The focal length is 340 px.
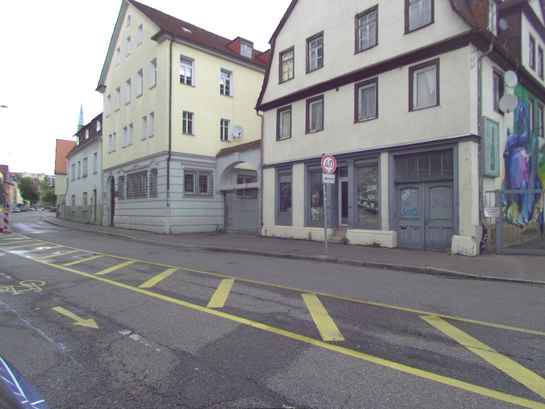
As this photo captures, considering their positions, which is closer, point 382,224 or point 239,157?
point 382,224

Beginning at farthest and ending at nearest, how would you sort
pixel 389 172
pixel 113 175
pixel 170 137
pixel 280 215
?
1. pixel 113 175
2. pixel 170 137
3. pixel 280 215
4. pixel 389 172

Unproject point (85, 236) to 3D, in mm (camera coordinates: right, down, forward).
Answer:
(-10777, 1803, 19829)

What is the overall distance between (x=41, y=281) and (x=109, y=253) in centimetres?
496

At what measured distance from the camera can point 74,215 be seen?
118 feet

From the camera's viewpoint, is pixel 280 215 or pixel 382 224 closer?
pixel 382 224

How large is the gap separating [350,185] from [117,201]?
1861 centimetres

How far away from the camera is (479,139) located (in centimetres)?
1062

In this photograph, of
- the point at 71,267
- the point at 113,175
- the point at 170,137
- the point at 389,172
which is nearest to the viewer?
the point at 71,267

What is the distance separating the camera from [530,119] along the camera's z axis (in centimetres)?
1502

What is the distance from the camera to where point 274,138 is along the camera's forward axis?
17.1 m

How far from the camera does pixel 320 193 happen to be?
15137 millimetres

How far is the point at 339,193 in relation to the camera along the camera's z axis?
1475 centimetres

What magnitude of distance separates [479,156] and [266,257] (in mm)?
7516

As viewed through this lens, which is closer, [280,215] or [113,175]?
[280,215]

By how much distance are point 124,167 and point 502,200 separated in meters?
22.4

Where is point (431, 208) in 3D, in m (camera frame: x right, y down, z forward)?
(5.43, 0.12, 11.48)

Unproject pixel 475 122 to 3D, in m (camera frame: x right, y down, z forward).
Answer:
(6.41, -2.51, 10.59)

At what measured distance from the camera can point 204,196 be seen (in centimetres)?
2077

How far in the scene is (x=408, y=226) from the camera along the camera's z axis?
1212 centimetres

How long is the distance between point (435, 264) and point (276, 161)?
966cm

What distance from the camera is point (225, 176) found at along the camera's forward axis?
68.8 feet

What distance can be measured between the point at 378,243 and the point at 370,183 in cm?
232
